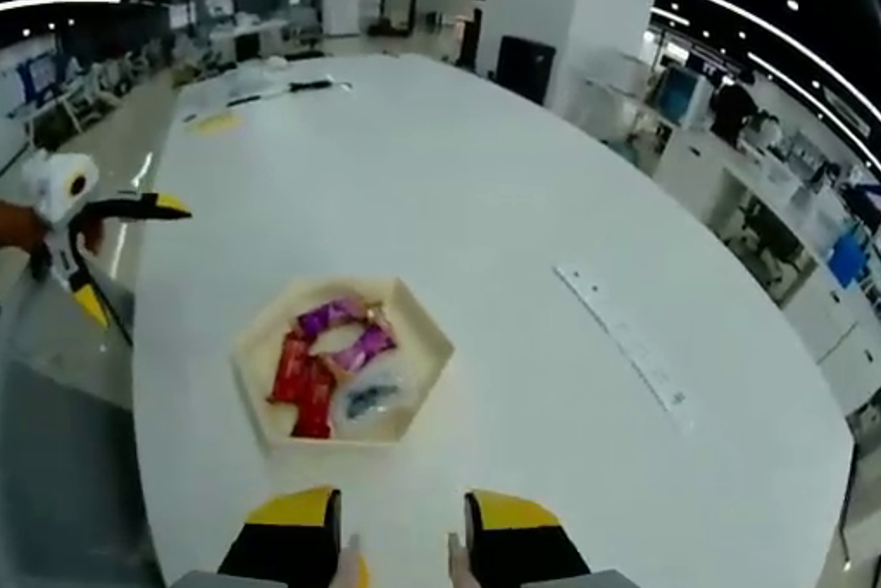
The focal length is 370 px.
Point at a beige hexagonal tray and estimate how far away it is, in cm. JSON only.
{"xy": [421, 356], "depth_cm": 38.4}
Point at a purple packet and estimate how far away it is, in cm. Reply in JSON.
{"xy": [374, 340], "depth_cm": 37.0}
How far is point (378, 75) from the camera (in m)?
1.136
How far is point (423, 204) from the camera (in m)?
0.572
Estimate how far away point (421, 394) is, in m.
0.347
